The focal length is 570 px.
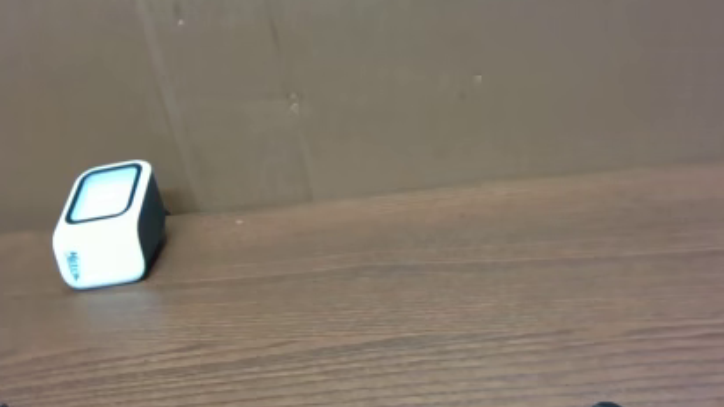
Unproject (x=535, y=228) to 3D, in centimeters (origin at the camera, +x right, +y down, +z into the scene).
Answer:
(15.2, 2.3, 52.2)

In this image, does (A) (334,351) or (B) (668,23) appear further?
(B) (668,23)

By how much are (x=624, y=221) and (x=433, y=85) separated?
0.727ft

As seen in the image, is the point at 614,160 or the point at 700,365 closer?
the point at 700,365

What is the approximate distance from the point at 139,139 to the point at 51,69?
0.421ft

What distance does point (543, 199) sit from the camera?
1.881 feet

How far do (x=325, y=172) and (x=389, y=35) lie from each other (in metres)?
0.166

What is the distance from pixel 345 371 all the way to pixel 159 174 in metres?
0.409

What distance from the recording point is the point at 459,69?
584 mm

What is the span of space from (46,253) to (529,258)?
54.1 cm

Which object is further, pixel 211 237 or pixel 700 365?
pixel 211 237

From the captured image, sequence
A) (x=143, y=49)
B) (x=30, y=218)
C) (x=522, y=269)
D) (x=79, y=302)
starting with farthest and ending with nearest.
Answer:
1. (x=30, y=218)
2. (x=143, y=49)
3. (x=79, y=302)
4. (x=522, y=269)

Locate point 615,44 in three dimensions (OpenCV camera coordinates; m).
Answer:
(0.234, -0.148, 0.557)

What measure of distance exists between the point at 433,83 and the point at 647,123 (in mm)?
212

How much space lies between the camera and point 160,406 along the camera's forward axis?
37.8 centimetres

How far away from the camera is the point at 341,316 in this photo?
1.454 ft

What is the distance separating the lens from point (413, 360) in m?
0.386

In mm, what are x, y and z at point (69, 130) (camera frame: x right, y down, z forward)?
(-360, -90, 672)

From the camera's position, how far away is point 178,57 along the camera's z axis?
61.2 cm

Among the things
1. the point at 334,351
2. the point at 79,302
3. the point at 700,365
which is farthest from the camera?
the point at 79,302

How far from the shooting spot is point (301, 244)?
56.8 cm

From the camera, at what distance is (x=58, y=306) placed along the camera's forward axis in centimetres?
52.6

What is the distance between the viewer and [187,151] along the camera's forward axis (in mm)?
664
